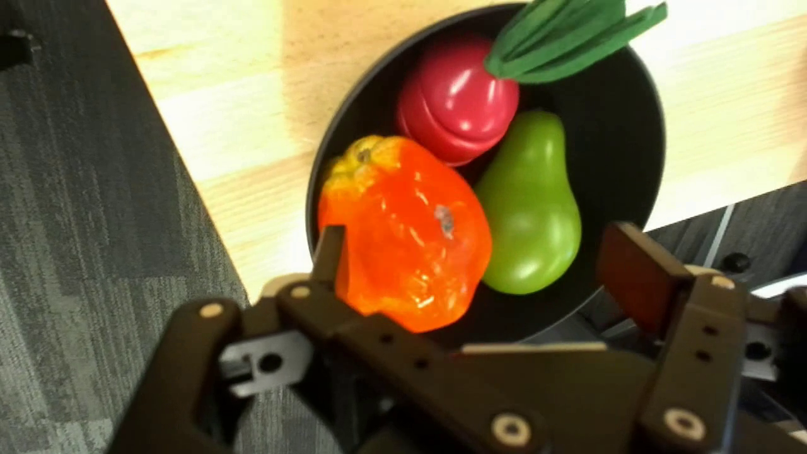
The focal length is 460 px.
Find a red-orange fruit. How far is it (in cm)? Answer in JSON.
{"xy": [410, 233], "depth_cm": 17.5}
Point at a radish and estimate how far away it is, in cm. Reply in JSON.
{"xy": [464, 94], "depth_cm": 19.6}
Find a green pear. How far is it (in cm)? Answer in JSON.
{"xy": [533, 214], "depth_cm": 23.6}
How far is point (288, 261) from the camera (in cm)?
27.1
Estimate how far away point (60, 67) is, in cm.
83.2
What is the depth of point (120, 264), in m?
1.024
